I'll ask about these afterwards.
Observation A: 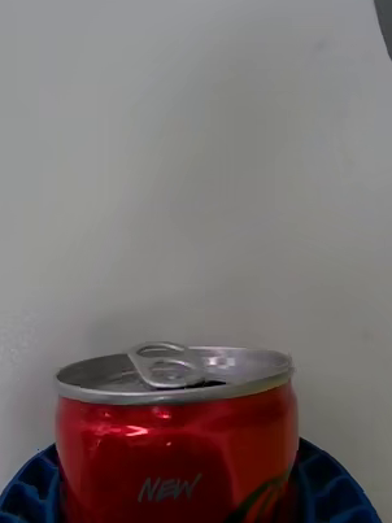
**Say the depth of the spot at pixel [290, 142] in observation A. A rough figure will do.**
The distance from the camera to the spot at pixel [290, 142] in observation A is 6 in.

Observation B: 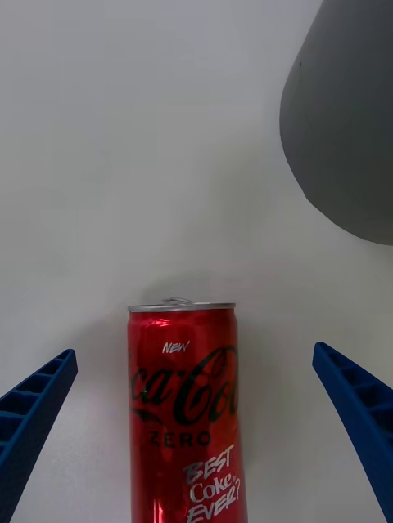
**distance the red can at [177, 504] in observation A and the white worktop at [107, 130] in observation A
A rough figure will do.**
The real-world distance between the red can at [177, 504] in observation A and the white worktop at [107, 130] in observation A is approximately 4 in.

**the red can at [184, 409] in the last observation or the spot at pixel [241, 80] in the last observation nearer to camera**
Looking at the red can at [184, 409] in the last observation and the spot at pixel [241, 80] in the last observation, the camera sits closer to the red can at [184, 409] in the last observation.

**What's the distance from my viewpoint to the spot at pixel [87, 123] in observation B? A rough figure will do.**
The estimated depth of the spot at pixel [87, 123] in observation B from the camera is 7 in.

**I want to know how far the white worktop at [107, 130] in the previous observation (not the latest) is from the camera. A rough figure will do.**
The white worktop at [107, 130] in the previous observation (not the latest) has a depth from the camera of 6 in.

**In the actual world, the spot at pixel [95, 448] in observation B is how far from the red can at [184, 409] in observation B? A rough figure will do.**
Straight-line distance, the spot at pixel [95, 448] in observation B to the red can at [184, 409] in observation B: 3 in.

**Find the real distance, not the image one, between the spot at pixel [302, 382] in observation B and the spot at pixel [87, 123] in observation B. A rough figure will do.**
From the spot at pixel [302, 382] in observation B to the spot at pixel [87, 123] in observation B it is 8 in.

